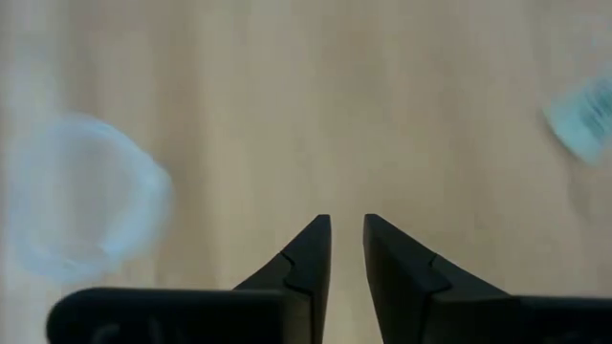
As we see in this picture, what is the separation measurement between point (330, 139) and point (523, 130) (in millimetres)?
126

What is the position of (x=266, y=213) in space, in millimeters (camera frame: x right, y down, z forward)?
(-31, 28, 227)

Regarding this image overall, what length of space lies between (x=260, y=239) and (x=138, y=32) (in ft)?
0.70

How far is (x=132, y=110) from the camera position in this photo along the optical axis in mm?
262

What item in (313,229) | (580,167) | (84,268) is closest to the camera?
(313,229)

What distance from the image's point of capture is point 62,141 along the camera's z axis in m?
0.27

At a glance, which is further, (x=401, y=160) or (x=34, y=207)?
(x=34, y=207)

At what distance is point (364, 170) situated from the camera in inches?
8.51

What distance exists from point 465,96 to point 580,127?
0.231 ft

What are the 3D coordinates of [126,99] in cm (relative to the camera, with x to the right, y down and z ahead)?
(-15.7, -6.5, 26.5)

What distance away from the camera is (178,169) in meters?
0.25

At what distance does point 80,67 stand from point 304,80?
21.2cm

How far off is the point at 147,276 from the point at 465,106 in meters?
0.27

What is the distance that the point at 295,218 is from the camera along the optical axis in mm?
222

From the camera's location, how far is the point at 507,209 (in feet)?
0.64

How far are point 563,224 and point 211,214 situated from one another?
0.772 ft

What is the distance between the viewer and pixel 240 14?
0.25 metres

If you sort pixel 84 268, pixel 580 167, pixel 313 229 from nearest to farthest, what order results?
pixel 313 229 < pixel 580 167 < pixel 84 268

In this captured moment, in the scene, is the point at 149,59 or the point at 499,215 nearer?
the point at 499,215

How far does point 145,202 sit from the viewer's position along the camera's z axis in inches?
9.69

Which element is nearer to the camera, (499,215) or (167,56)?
(499,215)

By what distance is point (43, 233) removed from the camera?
26.6 centimetres

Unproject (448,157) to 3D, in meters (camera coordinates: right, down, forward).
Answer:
(0.093, -0.012, 0.206)
